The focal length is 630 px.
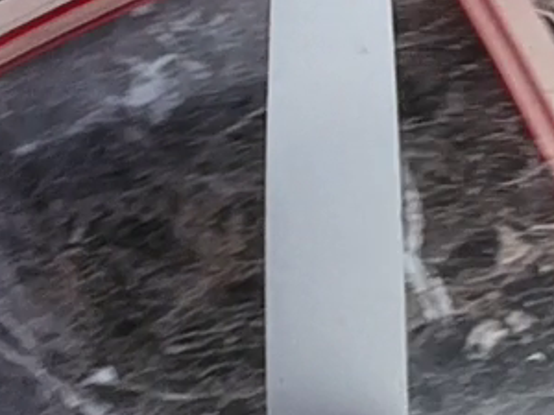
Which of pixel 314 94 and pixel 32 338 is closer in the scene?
pixel 314 94

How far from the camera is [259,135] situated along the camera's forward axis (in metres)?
0.243

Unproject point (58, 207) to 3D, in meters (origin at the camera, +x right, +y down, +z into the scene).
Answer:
(-0.085, 0.001, 0.236)

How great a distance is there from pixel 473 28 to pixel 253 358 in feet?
0.510

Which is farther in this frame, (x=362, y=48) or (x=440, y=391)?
(x=440, y=391)

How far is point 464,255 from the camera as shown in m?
0.230

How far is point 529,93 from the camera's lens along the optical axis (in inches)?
9.05

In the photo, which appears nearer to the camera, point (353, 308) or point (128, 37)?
point (353, 308)

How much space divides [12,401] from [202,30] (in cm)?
16.5

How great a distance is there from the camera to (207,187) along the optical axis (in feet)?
0.773

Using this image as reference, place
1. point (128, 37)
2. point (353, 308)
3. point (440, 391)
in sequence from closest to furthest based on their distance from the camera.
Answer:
1. point (353, 308)
2. point (440, 391)
3. point (128, 37)

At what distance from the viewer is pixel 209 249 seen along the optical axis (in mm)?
233

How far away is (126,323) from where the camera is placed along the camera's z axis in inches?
9.06

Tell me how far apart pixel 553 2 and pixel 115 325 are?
0.221 m

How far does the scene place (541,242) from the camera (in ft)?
0.753

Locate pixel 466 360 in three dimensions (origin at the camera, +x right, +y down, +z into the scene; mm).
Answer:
(70, 58, 225)

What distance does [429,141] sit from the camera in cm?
23.6

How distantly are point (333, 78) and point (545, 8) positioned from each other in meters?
0.192

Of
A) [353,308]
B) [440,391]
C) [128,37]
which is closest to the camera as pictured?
[353,308]

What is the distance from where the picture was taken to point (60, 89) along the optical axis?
242 millimetres

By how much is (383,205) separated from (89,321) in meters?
0.169

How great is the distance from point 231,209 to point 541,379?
13.5 cm

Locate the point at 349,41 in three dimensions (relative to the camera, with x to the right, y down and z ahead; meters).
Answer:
(0.011, -0.026, 0.095)
